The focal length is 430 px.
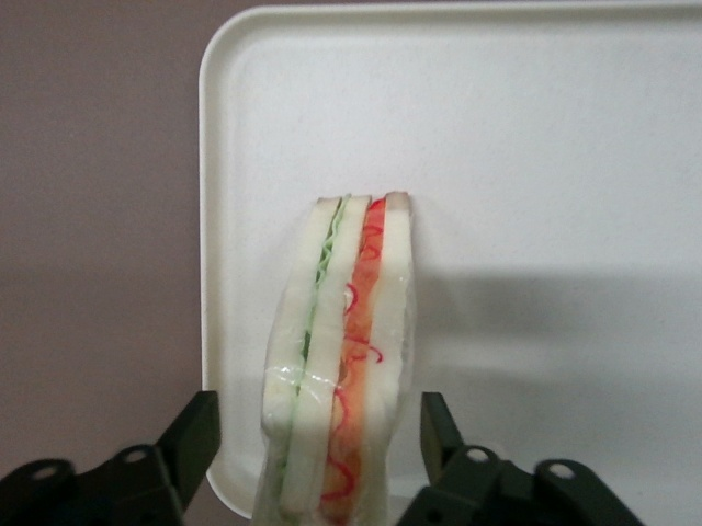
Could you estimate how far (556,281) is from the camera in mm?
206

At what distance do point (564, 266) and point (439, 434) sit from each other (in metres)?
0.123

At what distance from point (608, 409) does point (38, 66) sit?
35.0cm

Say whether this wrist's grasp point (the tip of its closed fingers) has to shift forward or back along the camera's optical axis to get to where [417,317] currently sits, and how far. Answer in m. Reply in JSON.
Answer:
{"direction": "forward", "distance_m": 0.055}

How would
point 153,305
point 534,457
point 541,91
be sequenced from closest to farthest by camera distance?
point 541,91 < point 534,457 < point 153,305

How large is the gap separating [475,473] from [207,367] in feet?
0.551

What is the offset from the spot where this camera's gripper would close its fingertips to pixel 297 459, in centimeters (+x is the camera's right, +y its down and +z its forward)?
(-0.6, 0.8, -2.9)

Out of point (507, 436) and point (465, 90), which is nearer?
point (465, 90)

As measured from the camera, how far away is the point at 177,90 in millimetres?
222

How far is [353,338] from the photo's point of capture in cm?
15.9

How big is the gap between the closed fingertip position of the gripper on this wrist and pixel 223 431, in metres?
0.107

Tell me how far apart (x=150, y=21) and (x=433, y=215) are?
17.7cm

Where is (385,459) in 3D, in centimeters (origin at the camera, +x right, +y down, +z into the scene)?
(1.0, 6.3, 13.9)

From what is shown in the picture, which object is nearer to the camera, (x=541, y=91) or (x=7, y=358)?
(x=541, y=91)

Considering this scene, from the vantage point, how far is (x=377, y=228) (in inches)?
7.65

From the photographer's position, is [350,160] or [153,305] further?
[153,305]

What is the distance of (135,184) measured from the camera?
0.233 metres

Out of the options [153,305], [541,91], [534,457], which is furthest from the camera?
[153,305]

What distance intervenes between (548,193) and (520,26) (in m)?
0.077

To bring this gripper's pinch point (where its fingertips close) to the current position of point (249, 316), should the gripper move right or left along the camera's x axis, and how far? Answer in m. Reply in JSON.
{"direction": "left", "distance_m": 0.044}

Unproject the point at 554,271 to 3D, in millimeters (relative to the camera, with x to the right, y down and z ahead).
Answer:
(97, 1, 206)

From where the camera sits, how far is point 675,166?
19.2 centimetres

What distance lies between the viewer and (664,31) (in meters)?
0.185

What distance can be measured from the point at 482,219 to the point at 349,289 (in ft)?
0.262

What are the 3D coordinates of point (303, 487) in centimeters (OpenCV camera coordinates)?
(-1.6, 6.7, 13.1)

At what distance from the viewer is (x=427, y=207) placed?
210mm

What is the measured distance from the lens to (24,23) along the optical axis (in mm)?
229
